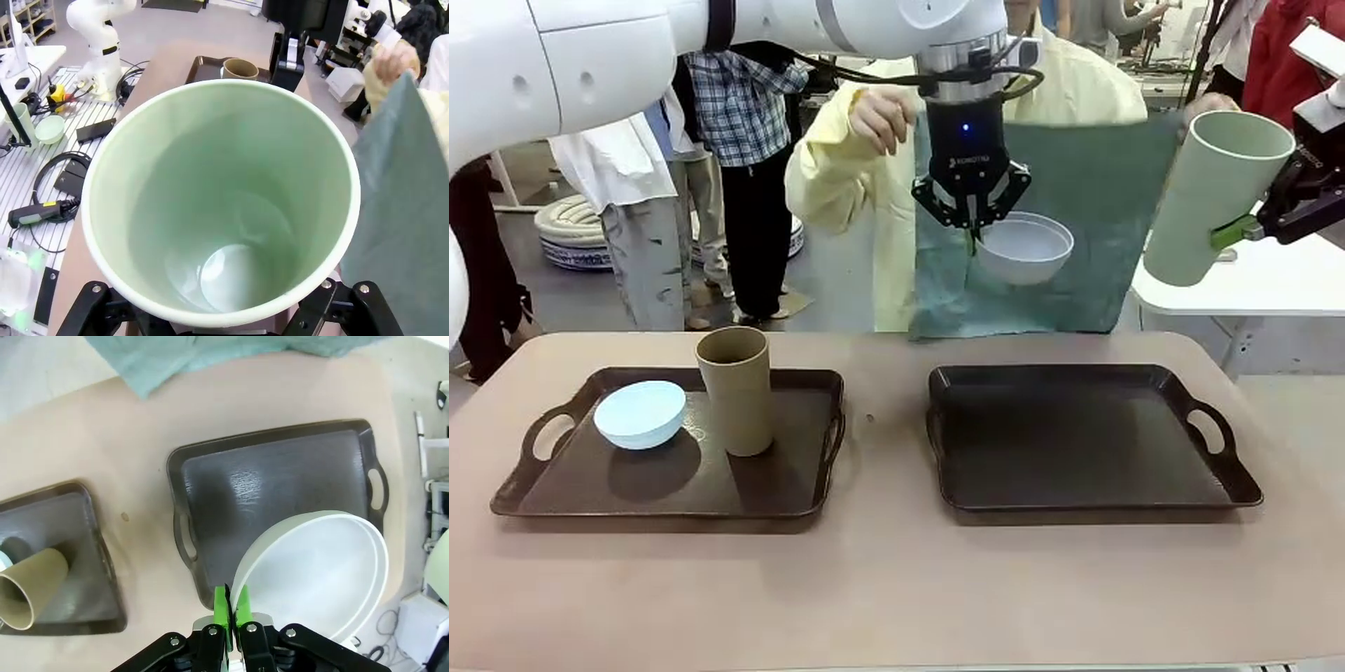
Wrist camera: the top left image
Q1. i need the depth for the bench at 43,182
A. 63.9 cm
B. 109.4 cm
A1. A.

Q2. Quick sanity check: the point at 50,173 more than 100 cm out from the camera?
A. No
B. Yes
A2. A.

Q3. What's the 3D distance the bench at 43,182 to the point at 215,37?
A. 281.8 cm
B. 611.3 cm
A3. A.

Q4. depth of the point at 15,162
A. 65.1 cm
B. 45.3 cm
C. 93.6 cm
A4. A.

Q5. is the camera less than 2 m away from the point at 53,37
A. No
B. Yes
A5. A.

